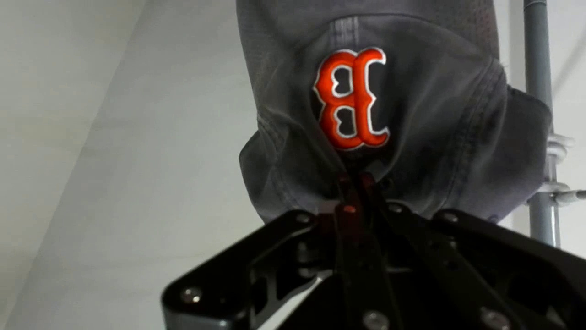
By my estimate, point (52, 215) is 40.0 in from the camera.
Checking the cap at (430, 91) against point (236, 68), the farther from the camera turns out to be point (236, 68).
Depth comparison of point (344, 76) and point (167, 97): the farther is point (167, 97).
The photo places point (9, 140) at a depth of 36.2 in.
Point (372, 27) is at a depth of 6.7 in.
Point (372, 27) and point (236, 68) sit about 32.3 in from each other.
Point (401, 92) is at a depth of 6.8 in.
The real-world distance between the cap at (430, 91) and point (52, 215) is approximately 46.5 in.
